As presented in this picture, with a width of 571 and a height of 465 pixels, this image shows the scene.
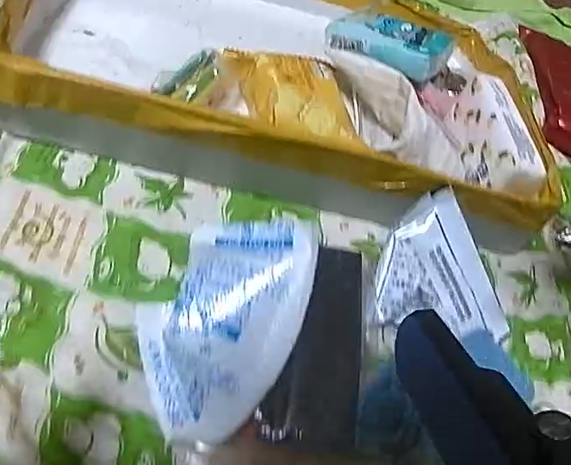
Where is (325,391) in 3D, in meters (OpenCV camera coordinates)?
(0.015, 0.053, 0.172)

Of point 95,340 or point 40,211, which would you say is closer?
point 95,340

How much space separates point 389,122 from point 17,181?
17.8cm

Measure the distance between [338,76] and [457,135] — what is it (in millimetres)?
76

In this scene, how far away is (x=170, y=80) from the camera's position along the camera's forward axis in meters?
0.254

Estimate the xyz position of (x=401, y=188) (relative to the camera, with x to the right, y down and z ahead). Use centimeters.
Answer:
(5.2, -1.9, 23.3)

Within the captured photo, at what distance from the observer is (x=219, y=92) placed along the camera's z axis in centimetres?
26.2

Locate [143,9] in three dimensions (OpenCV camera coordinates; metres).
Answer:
(-0.091, -0.145, 0.316)

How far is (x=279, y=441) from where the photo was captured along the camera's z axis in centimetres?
16.5

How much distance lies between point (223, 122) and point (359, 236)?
0.286 feet

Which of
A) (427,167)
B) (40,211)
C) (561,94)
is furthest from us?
(561,94)

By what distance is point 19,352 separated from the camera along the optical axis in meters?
0.167

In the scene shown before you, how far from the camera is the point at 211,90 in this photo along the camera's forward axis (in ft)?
0.857

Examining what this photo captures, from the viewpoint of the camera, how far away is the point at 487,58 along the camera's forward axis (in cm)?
34.4

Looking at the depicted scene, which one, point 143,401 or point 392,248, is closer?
point 143,401

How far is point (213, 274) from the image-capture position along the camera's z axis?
0.176 m

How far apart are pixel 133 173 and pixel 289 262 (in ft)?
0.334

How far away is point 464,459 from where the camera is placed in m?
0.086

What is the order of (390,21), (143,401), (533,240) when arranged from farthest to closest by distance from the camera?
(390,21) → (533,240) → (143,401)

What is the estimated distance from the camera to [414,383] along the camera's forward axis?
0.110m

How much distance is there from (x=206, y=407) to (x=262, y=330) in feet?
0.105

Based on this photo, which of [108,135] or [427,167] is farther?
[427,167]

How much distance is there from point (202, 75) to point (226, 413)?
0.564 ft
